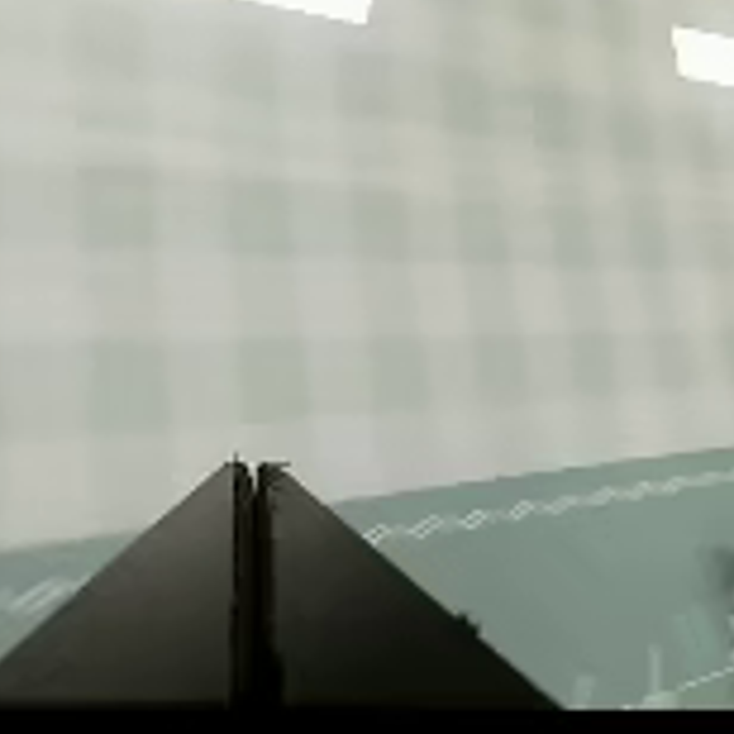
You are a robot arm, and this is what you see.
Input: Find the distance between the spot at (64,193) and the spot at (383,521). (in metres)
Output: about 0.217 metres
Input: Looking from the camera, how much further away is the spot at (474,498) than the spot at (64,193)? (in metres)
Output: about 0.128 metres
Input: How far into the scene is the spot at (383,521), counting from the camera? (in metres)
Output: about 0.555 metres
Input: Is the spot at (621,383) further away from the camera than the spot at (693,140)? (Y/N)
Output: N
